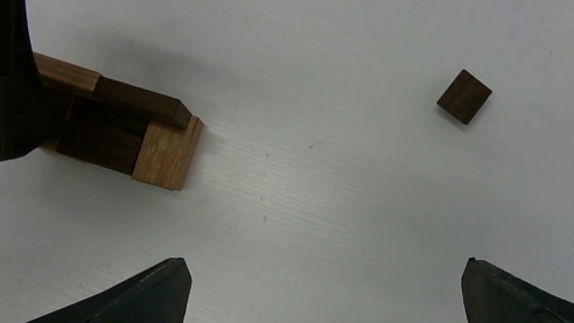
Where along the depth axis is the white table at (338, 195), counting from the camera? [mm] 364 mm
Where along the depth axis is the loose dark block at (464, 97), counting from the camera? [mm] 356 mm
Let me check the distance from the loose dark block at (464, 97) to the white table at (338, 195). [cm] 12.4 cm
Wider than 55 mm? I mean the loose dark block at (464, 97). no
